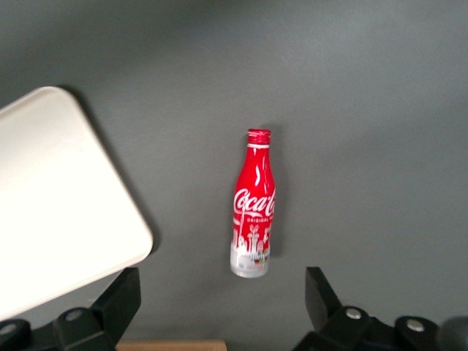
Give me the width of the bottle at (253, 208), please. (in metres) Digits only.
0.050
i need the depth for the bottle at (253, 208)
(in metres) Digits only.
0.329
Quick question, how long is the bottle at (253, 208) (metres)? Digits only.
0.183
